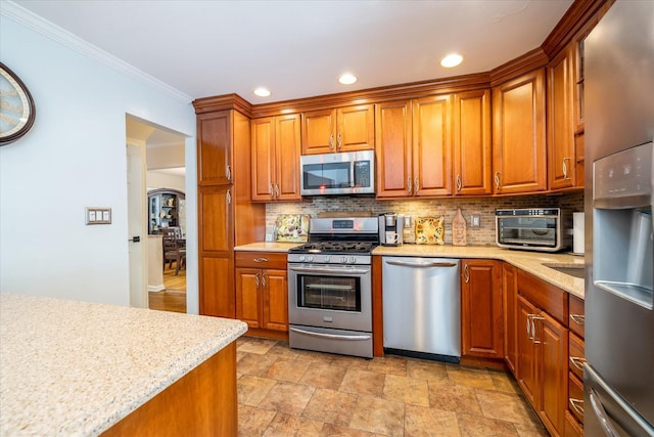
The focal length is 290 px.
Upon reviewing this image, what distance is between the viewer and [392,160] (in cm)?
267

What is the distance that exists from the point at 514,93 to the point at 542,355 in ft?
6.19

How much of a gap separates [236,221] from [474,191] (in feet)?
7.29

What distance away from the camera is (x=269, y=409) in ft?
5.85

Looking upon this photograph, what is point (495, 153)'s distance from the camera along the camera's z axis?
2389 millimetres

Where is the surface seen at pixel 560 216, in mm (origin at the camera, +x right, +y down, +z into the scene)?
(1657, -15, 2031)

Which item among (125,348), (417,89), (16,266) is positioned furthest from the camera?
(417,89)

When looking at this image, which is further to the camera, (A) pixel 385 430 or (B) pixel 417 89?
(B) pixel 417 89

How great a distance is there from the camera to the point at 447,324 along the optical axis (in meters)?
2.26

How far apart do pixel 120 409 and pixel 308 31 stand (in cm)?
203

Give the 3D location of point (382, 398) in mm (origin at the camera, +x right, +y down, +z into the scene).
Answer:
(364, 1177, 1873)

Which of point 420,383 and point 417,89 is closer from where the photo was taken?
point 420,383

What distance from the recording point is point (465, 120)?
2.48 metres

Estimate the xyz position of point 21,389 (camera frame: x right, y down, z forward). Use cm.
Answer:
(-55, 31, 51)

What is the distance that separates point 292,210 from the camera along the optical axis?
3.26m

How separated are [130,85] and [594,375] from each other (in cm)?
317

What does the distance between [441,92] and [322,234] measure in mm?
1730

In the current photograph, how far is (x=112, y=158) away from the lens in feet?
6.91

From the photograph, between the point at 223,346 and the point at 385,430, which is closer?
the point at 223,346

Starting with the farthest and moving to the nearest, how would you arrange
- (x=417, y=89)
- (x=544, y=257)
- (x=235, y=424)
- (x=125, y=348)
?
(x=417, y=89) > (x=544, y=257) > (x=235, y=424) > (x=125, y=348)

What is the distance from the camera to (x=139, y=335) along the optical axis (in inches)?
29.7

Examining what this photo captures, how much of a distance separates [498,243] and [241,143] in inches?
101

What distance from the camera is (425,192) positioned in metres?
2.60
